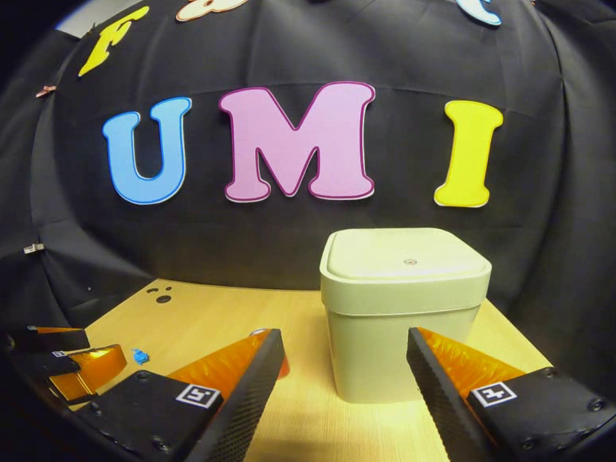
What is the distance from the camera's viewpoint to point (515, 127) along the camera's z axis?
0.479 metres

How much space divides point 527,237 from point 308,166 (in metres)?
0.725

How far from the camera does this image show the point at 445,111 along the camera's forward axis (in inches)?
19.96

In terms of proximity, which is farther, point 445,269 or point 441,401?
point 445,269

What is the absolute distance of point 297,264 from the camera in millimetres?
757

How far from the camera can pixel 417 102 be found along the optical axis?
513 millimetres

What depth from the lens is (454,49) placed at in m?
0.424

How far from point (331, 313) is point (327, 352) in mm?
285

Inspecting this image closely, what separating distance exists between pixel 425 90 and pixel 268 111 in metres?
0.396

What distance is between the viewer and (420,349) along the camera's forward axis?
0.111 metres

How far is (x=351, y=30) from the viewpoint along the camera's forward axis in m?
0.456

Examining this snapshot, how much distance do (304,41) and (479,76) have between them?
472 millimetres

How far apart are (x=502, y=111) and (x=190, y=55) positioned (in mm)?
898

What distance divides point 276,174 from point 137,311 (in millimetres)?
693

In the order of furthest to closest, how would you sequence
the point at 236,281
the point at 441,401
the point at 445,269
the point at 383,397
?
1. the point at 236,281
2. the point at 383,397
3. the point at 445,269
4. the point at 441,401

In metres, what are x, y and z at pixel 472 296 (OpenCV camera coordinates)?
(0.189, 0.090, 0.246)

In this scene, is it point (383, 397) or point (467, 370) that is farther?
point (383, 397)

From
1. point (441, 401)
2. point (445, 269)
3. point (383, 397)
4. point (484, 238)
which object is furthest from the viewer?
point (484, 238)

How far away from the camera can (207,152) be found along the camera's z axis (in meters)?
0.633

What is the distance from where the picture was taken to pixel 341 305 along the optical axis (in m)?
0.280

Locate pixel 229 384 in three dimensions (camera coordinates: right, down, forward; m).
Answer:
(-0.036, 0.073, 0.087)

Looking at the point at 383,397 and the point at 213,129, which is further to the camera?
the point at 213,129

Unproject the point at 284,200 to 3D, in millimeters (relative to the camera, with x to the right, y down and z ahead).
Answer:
(-64, -90, 668)
